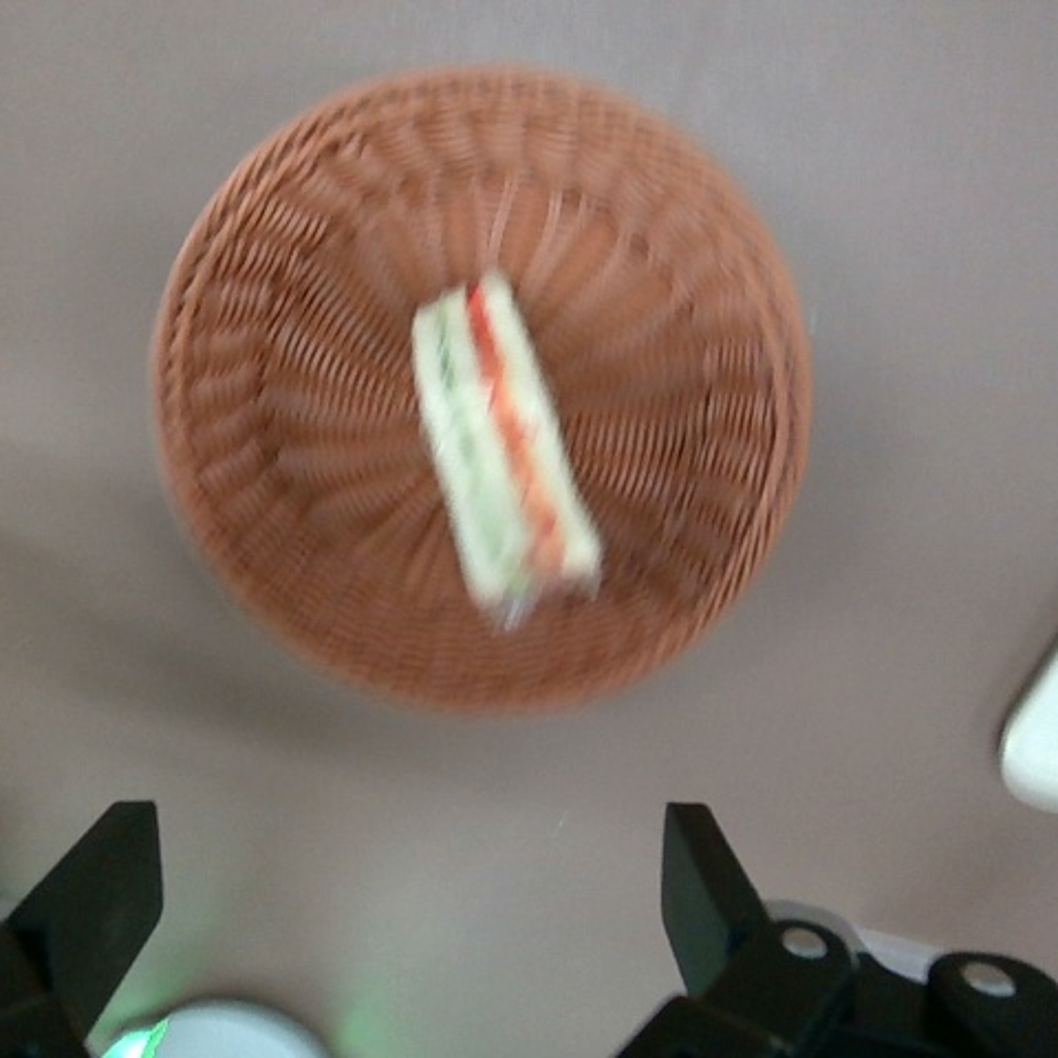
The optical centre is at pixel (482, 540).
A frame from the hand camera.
Tell me the coordinates of the sandwich in the camera's frame of reference, where the axes are x right, y down, z forward, in millimetres.
Answer:
(9, -35, 341)
